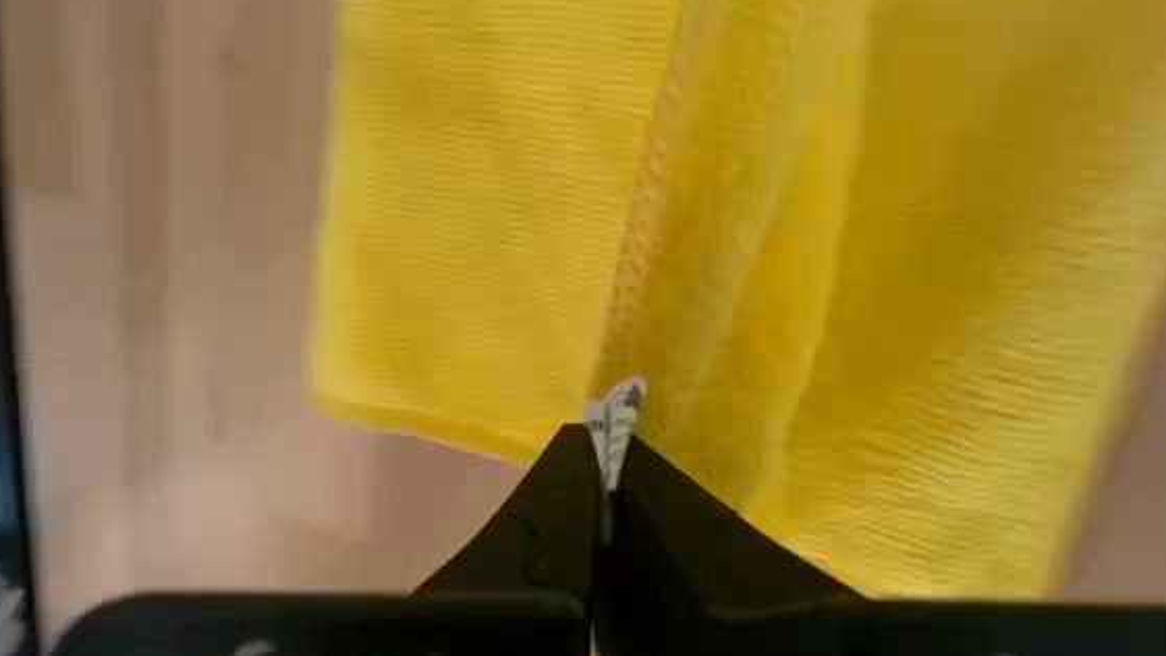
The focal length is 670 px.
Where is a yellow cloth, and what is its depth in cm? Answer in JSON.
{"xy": [895, 192], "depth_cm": 12.7}
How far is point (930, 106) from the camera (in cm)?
12.2
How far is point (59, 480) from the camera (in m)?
0.29
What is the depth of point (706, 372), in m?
0.14
